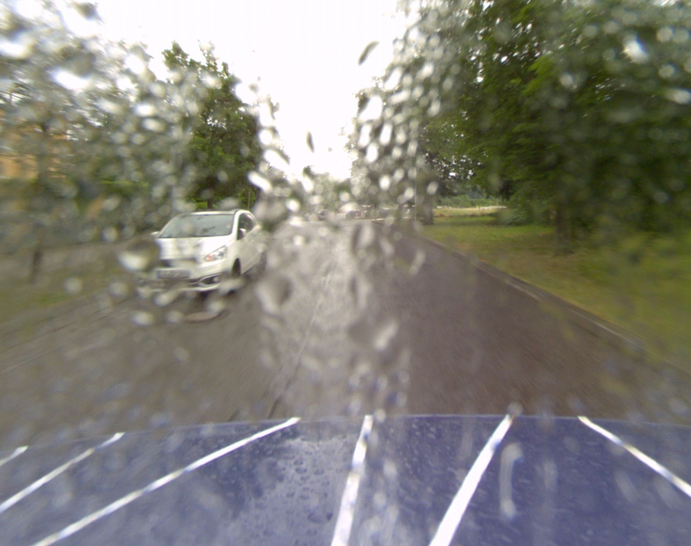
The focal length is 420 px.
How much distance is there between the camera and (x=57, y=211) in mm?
16070

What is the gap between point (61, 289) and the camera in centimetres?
777

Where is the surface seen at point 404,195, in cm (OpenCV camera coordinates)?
(382, -484, 2545)

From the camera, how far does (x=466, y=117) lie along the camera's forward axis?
1083 cm

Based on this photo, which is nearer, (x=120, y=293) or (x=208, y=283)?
(x=208, y=283)

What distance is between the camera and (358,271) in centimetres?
1004

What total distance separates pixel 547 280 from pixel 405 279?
110 inches

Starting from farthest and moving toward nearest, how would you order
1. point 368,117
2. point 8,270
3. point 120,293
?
point 368,117 > point 8,270 > point 120,293

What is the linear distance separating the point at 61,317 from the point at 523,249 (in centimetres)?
1039

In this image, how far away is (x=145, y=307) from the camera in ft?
25.0

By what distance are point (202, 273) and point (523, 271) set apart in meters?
5.99

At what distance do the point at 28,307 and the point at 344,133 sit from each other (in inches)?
831

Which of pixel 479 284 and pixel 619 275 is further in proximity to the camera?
pixel 479 284

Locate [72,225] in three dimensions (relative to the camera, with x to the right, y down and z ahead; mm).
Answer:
(-9591, -1754, 15298)

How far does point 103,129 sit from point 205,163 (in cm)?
625

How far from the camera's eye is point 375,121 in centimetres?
2164

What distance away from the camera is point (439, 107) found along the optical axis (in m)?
10.7

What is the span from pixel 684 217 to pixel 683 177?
15.2ft

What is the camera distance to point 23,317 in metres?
6.14

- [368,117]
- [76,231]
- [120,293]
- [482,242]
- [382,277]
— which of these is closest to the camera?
[120,293]

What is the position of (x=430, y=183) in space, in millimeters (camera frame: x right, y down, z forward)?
(4829, -4967, 22383)

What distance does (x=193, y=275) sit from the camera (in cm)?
695

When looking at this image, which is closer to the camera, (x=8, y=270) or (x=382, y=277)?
(x=382, y=277)
